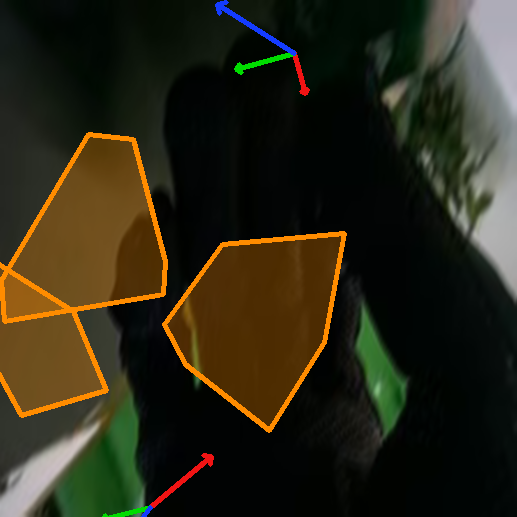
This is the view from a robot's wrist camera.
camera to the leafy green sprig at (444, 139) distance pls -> 2.61 metres, roughly.
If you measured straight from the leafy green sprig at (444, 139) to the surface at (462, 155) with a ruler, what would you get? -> Straight line: 0.19 metres.
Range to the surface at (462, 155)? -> The surface at (462, 155) sits about 2.56 metres away.
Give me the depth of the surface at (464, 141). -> Close to 2.53 metres.
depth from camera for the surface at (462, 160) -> It's 2.57 metres away.
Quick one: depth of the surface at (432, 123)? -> Roughly 2.63 metres.
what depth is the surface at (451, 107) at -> I'd say 2.53 metres.
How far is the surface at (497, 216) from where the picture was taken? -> About 2.52 metres from the camera.
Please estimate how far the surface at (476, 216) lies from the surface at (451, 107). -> That's roughly 0.67 metres.
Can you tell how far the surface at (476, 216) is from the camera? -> Close to 2.61 metres.
